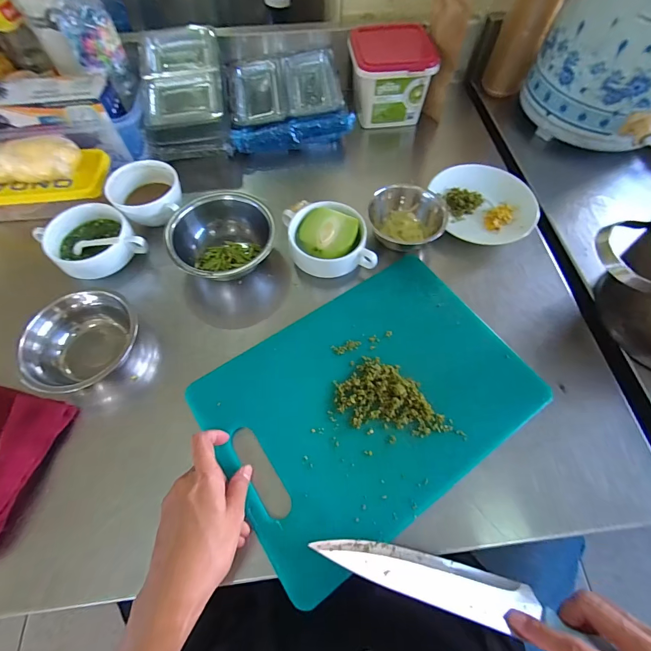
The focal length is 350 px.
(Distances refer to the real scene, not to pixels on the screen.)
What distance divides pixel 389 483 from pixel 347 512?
0.05 metres

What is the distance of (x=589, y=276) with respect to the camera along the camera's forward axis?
0.47 m

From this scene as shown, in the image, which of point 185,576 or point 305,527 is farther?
point 305,527

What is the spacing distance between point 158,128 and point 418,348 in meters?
0.51

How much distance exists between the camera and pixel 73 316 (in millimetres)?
404

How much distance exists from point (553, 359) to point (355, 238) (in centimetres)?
28.7

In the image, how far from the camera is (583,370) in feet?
1.39

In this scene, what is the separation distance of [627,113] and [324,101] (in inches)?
17.92

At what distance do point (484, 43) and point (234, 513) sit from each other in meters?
0.85

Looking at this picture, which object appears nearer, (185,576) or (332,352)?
(185,576)

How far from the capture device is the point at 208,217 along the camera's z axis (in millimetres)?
479

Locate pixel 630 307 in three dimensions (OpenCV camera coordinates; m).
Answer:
(0.344, -0.021, 0.392)

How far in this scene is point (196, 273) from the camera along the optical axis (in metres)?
0.45

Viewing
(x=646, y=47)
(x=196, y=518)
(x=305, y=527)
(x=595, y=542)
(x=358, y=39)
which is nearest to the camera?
(x=196, y=518)

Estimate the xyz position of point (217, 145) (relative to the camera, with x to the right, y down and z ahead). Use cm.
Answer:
(-17.7, -29.3, 56.8)

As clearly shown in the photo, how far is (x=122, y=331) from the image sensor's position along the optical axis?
428 mm

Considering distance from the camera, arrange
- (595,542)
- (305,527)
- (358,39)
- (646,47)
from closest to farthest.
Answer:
(305,527), (646,47), (358,39), (595,542)

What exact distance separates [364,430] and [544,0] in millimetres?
713

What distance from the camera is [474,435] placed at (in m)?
0.37

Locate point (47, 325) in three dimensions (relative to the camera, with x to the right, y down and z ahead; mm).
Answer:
(-323, 0, 404)

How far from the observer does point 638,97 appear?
49.2cm

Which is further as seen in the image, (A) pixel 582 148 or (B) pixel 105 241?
(A) pixel 582 148

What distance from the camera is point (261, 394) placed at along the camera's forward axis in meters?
0.39
